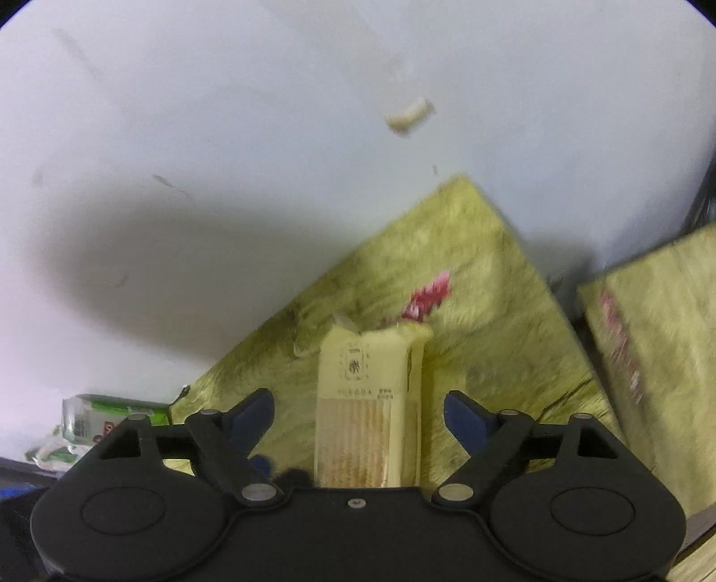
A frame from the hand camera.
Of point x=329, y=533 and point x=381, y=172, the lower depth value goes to point x=329, y=533.
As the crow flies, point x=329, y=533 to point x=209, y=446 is 0.042 m.
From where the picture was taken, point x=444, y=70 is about 0.156 m away.
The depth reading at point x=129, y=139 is 0.132 m.
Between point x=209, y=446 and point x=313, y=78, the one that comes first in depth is point x=209, y=446.
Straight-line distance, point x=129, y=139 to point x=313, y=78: 0.106 m.
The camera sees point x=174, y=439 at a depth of 0.078 m.
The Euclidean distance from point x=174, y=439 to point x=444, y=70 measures 0.224 m.
